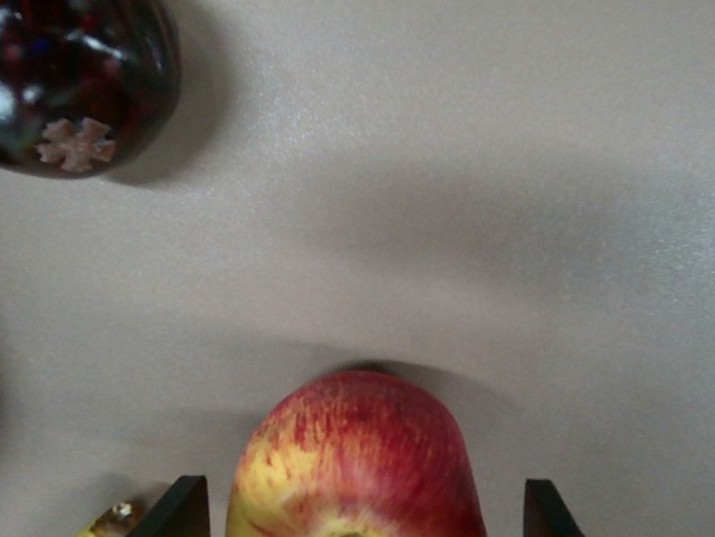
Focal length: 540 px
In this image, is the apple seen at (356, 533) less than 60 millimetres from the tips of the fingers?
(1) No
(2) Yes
(2) Yes
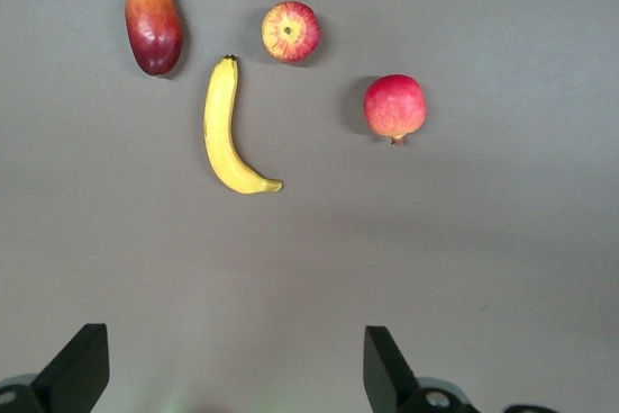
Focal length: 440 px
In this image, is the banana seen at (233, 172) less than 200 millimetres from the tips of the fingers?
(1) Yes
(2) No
(2) No
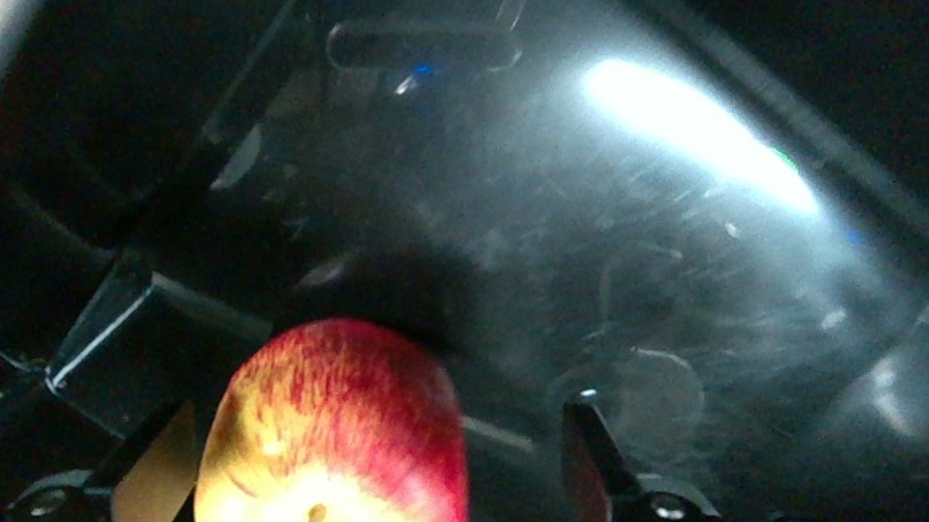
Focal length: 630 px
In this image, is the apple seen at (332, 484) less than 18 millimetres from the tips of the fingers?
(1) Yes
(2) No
(2) No
